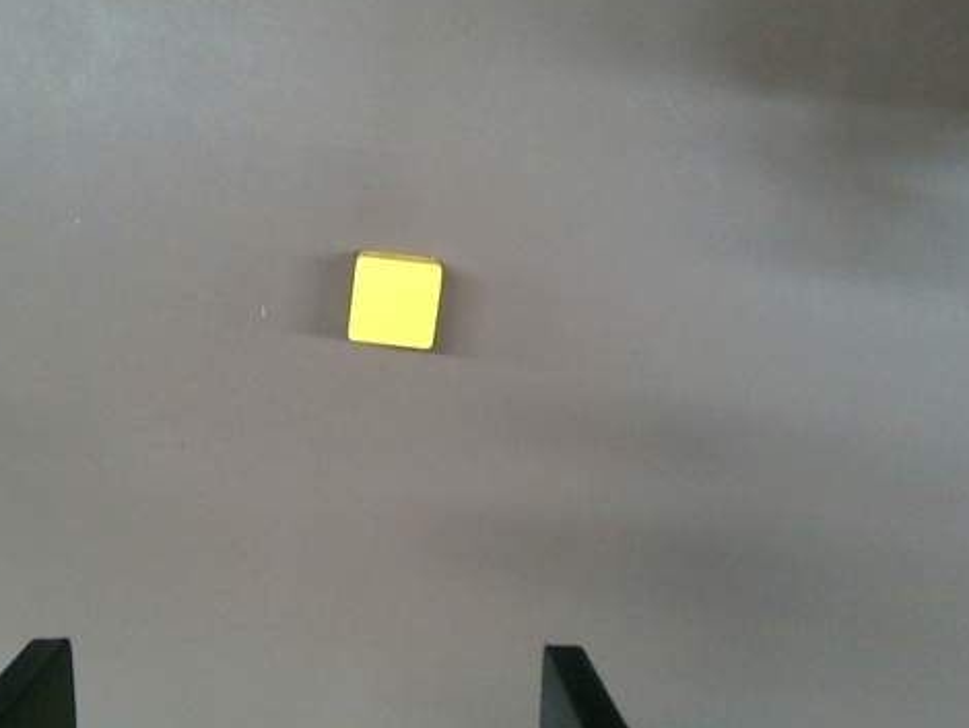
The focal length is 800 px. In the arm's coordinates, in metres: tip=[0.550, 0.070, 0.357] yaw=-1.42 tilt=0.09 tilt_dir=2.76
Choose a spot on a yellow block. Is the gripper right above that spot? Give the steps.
Yellow block: pixel (396, 287)
Where the gripper would land: (370, 359)
Error right in the picture ≈ 0.017 m
Error up in the picture ≈ 0.050 m
Picture right, in the arm's axes = (cos(yaw), sin(yaw)) = (cos(-1.42), sin(-1.42)) = (0.150, -0.989)
Picture up, in the arm's axes = (-sin(yaw), cos(yaw)) = (0.989, 0.150)
Move = error right × picture right + error up × picture up = 0.017 × (0.150, -0.989) + 0.050 × (0.989, 0.150) = (0.052, -0.009) m
New position = tip + move = (0.550, 0.070) + (0.052, -0.009) = (0.602, 0.061) m
Distance to move = √(0.052² + (-0.009)²) = 0.053 m
Lined up (within 0.02 m)? 0.053 ≥ 0.02, so no
